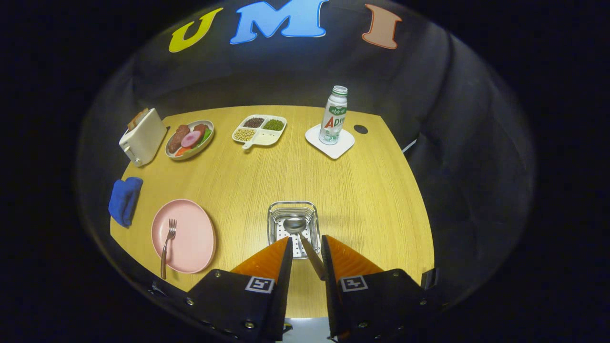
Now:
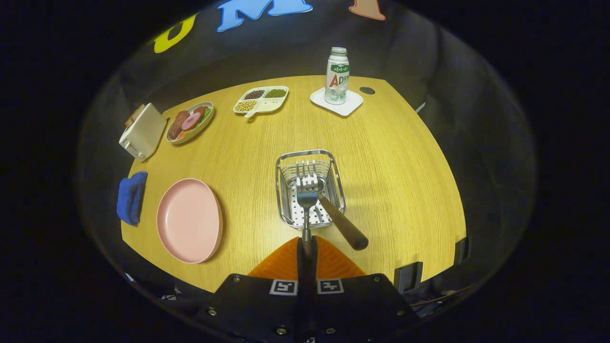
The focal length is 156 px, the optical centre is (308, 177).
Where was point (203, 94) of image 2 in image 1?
[205, 109]
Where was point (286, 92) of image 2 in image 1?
[283, 125]
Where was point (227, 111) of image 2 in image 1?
[226, 135]
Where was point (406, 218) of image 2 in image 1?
[376, 255]
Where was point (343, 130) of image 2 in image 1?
[330, 173]
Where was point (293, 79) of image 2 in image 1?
[292, 109]
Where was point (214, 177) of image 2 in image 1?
[209, 202]
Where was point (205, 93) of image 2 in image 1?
[207, 107]
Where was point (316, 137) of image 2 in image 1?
[305, 178]
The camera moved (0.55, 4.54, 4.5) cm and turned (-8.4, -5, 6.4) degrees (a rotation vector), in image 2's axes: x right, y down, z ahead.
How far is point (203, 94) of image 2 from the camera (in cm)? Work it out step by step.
Match in image 1: (205, 109)
Lens distortion: too large to triangulate
Estimated depth ≈ 52.4 cm
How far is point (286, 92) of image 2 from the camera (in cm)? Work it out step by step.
Match in image 1: (283, 125)
Lens distortion: too large to triangulate
Estimated depth ≈ 43.2 cm
